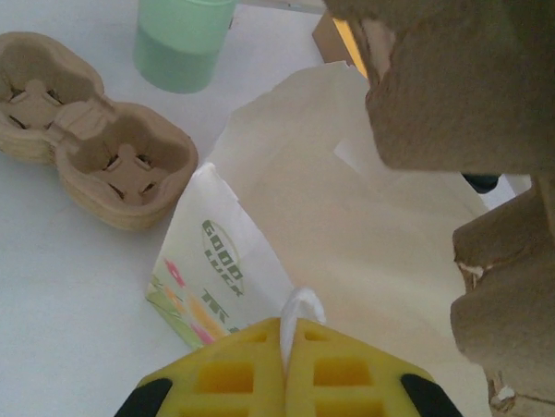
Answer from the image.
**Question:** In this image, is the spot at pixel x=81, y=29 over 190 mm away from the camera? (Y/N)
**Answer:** Y

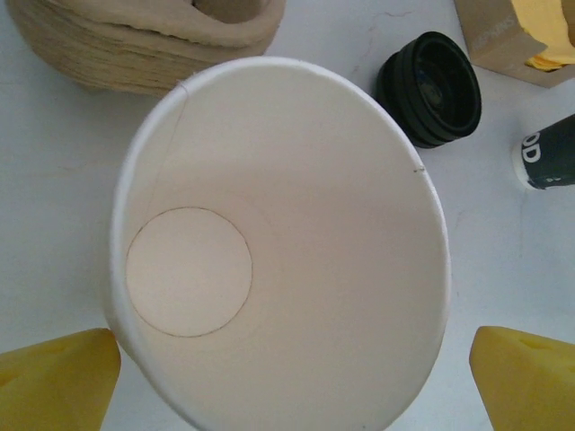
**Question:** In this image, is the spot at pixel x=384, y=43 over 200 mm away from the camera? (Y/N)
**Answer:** Y

